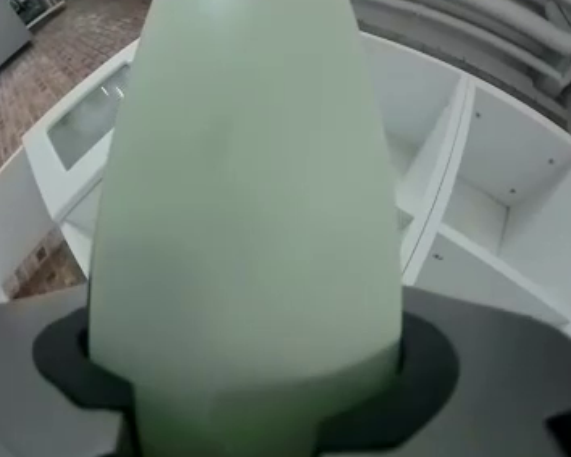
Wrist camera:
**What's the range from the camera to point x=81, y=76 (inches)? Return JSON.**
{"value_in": 32.4}

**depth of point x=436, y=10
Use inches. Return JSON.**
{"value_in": 26.5}

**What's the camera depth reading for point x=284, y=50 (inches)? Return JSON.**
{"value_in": 1.9}

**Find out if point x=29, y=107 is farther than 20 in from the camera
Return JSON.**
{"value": true}

